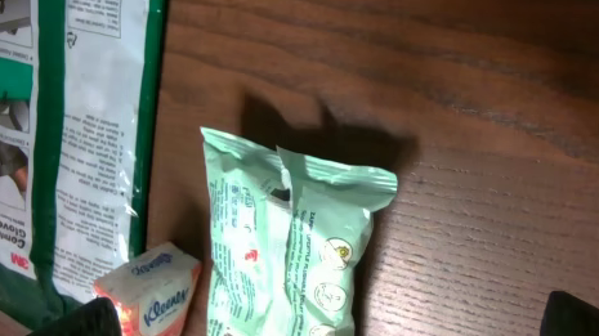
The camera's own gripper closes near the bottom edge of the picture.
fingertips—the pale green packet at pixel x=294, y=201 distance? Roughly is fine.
The pale green packet is 67 mm away.
